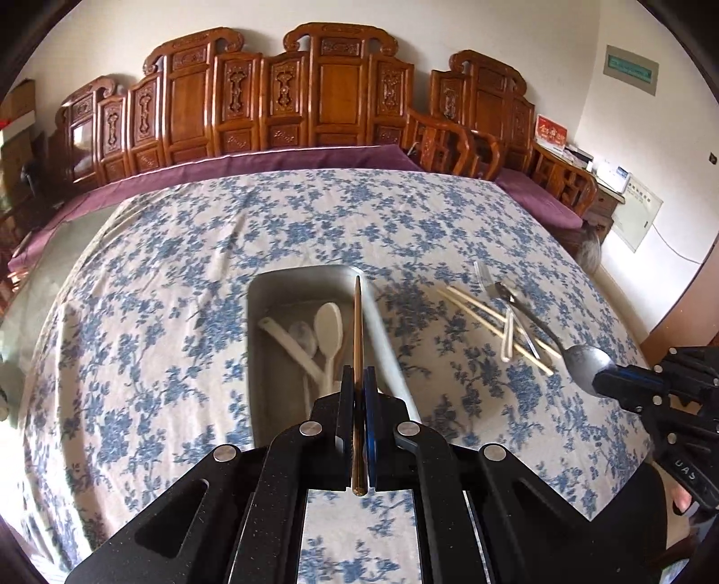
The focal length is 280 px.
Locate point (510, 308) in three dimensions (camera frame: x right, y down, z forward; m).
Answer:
(0.218, 0.004, 0.358)

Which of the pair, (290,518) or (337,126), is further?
(337,126)

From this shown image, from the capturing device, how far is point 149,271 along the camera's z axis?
33.8cm

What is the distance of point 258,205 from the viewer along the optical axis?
47.6 centimetres

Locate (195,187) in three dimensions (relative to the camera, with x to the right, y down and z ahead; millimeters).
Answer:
(-388, -282, 531)

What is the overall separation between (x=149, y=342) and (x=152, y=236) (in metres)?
0.26

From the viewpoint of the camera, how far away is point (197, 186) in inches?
20.92

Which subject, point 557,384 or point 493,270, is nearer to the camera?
point 557,384

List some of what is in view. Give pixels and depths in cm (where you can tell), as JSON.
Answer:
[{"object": "blue-flowered cloth", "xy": [180, 279], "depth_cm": 33.4}, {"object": "grey metal tray", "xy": [259, 342]}, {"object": "metal spoon", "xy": [587, 364], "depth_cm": 30.0}, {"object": "thin brown chopstick", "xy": [357, 324]}]

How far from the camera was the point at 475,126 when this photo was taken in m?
1.15

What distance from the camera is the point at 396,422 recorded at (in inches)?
3.35

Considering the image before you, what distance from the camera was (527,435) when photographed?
9.18 inches

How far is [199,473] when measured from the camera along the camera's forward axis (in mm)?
56

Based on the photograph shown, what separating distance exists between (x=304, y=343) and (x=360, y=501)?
0.538 feet

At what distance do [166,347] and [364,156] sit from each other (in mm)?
1035

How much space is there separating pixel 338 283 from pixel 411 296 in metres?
0.10

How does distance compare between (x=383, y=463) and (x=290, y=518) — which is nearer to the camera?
(x=290, y=518)

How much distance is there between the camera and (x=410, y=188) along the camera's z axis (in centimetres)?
58.7
